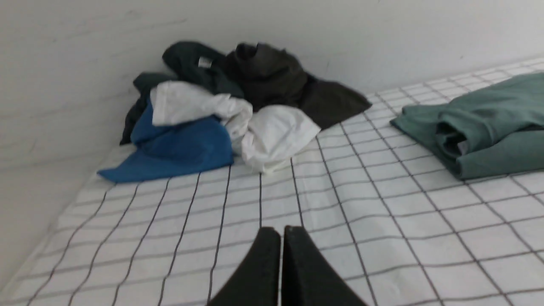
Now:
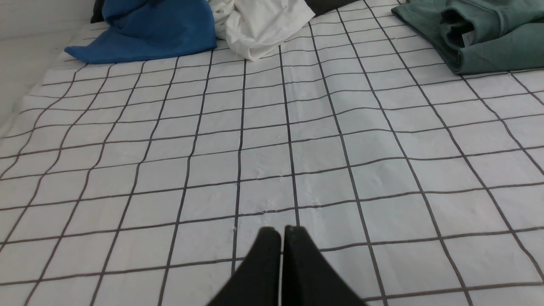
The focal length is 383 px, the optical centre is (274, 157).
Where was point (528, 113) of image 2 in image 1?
[532, 215]
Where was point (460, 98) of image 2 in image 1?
[465, 202]
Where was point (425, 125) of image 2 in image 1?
[435, 230]
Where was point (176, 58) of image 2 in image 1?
[197, 175]
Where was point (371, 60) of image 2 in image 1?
[376, 169]
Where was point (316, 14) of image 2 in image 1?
[321, 129]
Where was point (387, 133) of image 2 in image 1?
[399, 240]
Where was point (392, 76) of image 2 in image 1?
[398, 183]
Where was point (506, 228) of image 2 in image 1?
out of view
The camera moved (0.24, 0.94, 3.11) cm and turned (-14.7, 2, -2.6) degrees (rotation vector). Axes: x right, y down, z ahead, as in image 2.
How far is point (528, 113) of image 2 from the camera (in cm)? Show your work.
Same point in image 1: (532, 215)
Lens distortion: small
With the camera's turn undone = (532, 215) rotated by (14.7, -2, 2.6) degrees = (510, 127)
Shift in x = 510 − 528 = -18 px
Pixels from centre = 510 − 274 = 236 px
Depth = (focal length × move right − pixels from centre × move ahead) ÷ shift = (383 × 0.24 − 236 × 3.11) ÷ (-18) = (91.92 − 733.96) ÷ (-18) = -642.04 ÷ (-18) = 35.7 cm
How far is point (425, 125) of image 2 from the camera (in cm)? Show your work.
Same point in image 1: (435, 230)
Lens distortion: small
With the camera's turn undone = (435, 230) rotated by (14.7, -2, 2.6) degrees = (416, 137)
Shift in y = 137 − 125 = 12 px
Pixels from centre = 137 − 157 = -20 px
Depth = (focal length × move down − pixels from centre × move ahead) ÷ shift = (383 × 0.94 − (-20) × 3.11) ÷ 12 = (360.02 − (-62.2)) ÷ 12 = 422.22 ÷ 12 = 35.2 cm
